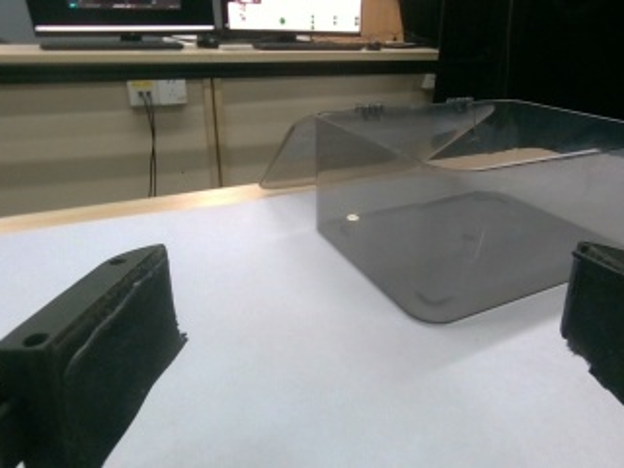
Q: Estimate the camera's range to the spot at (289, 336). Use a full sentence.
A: The range from the camera to the spot at (289, 336) is 24.1 centimetres.
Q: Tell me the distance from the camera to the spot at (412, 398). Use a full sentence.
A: In this image, the depth of the spot at (412, 398) is roughly 20.2 centimetres.
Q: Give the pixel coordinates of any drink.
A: I don't see the drink anywhere in the frame.
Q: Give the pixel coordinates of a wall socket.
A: (155, 92)
